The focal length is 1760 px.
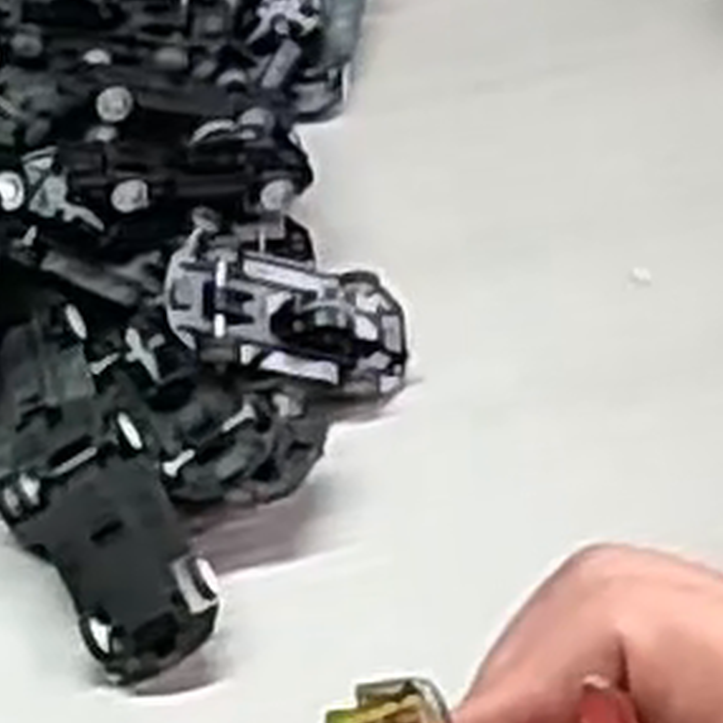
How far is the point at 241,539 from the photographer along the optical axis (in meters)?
0.416

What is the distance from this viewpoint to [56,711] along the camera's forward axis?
0.394 m

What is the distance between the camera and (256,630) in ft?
1.330

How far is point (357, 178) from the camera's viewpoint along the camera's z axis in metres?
0.474

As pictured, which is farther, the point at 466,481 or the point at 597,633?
the point at 466,481

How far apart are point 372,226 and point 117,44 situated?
0.083 meters

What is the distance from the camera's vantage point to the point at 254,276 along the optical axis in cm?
43.3

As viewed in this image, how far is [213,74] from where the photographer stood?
46.9cm

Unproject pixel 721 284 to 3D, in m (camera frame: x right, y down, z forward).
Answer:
(0.094, -0.020, 0.460)

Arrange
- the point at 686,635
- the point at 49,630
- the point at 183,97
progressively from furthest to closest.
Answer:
the point at 183,97 > the point at 49,630 > the point at 686,635

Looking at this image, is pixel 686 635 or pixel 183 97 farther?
pixel 183 97

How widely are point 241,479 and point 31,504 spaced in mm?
49

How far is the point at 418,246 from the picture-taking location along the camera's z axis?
1.523 ft

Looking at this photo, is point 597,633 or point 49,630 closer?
point 597,633

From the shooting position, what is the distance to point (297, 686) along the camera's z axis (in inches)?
15.72

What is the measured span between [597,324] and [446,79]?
9.0cm

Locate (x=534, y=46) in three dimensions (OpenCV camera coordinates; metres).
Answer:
(0.050, -0.091, 0.504)

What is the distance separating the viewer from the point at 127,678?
1.297ft

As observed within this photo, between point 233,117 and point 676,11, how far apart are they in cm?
14.8

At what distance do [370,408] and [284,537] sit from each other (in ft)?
0.134

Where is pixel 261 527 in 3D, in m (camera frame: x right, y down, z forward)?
(-0.023, 0.039, 0.416)

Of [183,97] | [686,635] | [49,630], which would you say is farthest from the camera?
[183,97]

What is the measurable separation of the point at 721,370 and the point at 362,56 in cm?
13.6
